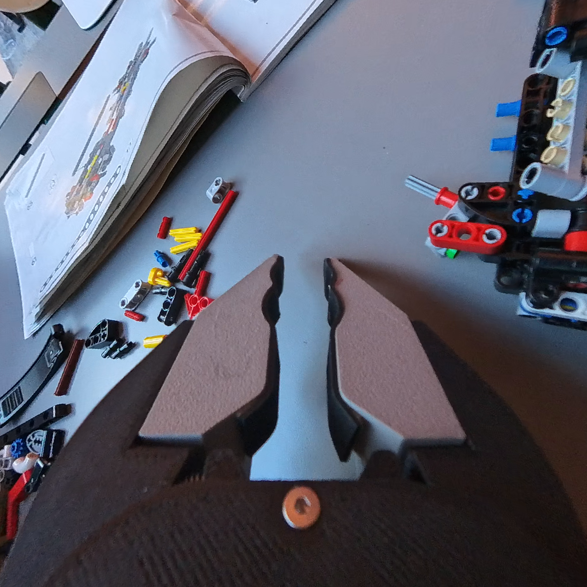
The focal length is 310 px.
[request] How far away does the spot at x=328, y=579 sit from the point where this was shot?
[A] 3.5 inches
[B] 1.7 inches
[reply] B
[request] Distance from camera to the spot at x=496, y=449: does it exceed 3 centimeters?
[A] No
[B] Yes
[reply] B
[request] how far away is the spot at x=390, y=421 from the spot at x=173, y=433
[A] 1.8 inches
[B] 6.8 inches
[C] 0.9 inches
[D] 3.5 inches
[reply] A
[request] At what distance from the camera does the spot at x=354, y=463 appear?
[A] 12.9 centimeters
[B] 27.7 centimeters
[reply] A
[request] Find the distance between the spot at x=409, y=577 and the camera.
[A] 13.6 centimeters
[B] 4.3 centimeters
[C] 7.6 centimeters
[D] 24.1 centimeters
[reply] B
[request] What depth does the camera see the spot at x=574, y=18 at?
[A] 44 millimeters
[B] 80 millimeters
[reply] B
